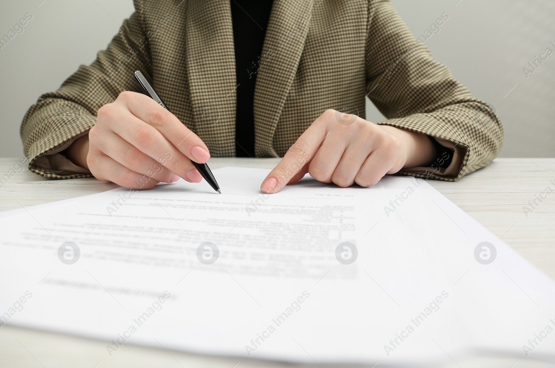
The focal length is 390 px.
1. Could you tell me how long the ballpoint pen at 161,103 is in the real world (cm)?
13.0 cm
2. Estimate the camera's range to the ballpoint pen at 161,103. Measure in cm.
36.3 cm
